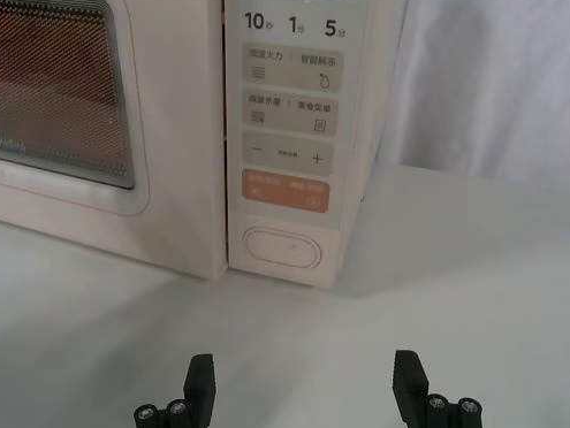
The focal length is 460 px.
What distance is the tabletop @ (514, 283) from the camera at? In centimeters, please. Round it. 37 centimeters.
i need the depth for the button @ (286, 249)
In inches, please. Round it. 13 inches.
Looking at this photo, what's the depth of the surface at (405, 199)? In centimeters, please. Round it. 47 centimeters.
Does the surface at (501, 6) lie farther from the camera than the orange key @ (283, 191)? Yes.
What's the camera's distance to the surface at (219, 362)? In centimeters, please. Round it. 28 centimeters.
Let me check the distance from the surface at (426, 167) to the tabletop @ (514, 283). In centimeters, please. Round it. 28 centimeters.
